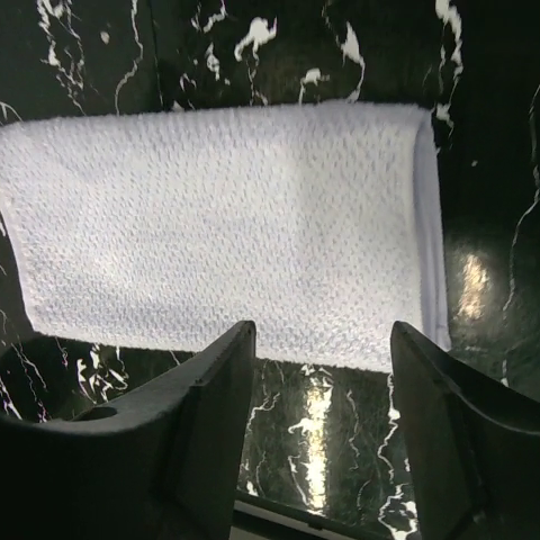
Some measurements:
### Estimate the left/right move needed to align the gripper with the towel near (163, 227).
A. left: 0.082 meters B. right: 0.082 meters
A

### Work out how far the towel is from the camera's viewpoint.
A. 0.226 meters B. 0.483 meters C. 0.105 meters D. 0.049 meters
A

